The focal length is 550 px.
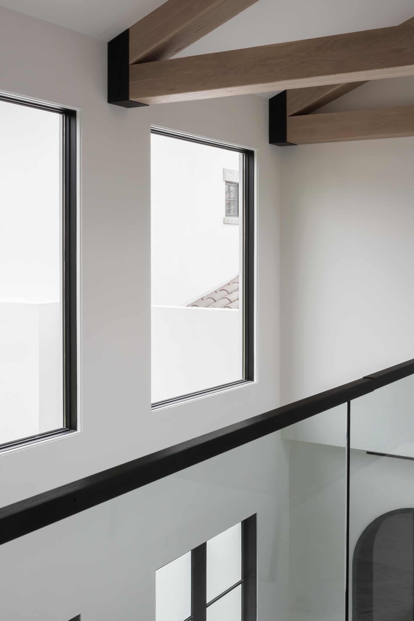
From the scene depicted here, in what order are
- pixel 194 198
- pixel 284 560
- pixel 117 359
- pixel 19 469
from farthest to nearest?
pixel 194 198
pixel 117 359
pixel 19 469
pixel 284 560

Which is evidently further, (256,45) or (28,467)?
(256,45)

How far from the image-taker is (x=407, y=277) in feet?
14.7

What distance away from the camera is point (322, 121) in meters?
4.50

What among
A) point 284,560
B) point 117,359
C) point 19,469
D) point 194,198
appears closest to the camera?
point 284,560

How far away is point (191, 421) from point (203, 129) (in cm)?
222

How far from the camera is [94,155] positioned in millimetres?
3367

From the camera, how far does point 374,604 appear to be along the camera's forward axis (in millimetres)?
2045

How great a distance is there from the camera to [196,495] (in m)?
1.19

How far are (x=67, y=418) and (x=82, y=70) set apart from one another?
6.84 feet

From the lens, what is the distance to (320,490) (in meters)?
1.69

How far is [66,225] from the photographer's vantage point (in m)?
3.34

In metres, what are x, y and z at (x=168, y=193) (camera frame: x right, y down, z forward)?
(-0.28, -0.86, 4.08)

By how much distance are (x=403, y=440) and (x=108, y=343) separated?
1.91 meters

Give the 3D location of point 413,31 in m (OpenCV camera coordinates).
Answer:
(0.97, -1.31, 2.60)

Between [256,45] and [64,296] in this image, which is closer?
[64,296]

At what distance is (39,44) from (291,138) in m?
2.37

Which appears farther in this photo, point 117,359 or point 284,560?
point 117,359

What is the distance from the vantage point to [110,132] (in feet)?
11.3

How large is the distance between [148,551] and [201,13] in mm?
2920

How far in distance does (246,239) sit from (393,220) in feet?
4.04

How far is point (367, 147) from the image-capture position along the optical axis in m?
4.64

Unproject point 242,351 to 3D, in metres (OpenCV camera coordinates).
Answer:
(0.32, 0.37, 4.91)
